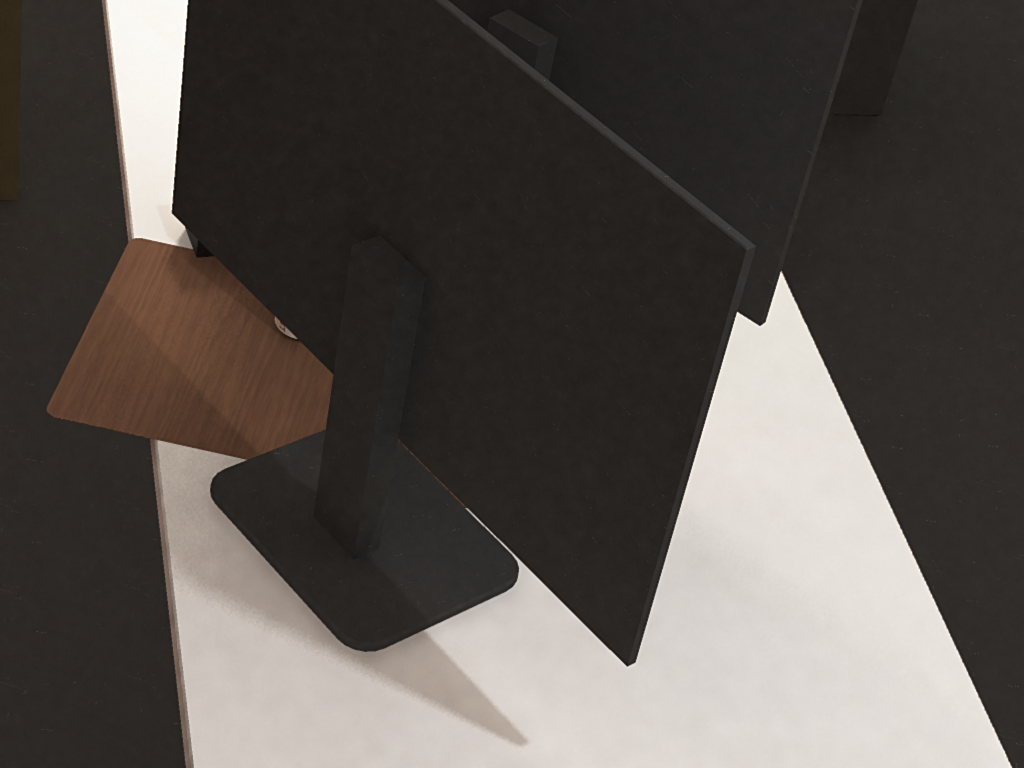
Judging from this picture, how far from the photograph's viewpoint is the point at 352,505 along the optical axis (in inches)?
65.82

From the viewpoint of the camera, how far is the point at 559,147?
54.25 inches

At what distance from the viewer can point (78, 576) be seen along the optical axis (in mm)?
2695

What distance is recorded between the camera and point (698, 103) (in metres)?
1.753

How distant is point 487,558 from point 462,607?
5.8 cm

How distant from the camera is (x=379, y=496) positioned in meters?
1.668

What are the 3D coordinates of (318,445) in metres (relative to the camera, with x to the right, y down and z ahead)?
(-0.159, 0.051, 1.792)

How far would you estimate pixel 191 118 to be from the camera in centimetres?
173.4

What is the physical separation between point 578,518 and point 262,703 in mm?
284

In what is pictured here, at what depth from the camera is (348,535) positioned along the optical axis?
1691 mm

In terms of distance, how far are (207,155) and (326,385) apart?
242 mm

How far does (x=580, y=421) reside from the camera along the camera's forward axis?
4.764 feet

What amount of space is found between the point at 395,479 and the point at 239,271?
0.691 feet

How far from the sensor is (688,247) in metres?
1.311

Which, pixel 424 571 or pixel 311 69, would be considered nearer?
pixel 311 69

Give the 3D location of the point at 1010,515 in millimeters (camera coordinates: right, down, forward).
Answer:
(703, 185, 3071)

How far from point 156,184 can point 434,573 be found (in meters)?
0.557

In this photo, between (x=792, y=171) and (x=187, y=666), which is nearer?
(x=187, y=666)

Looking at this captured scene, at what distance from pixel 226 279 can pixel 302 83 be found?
0.400m

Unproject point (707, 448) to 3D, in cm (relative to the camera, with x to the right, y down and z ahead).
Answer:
(16.9, 5.6, 188.5)
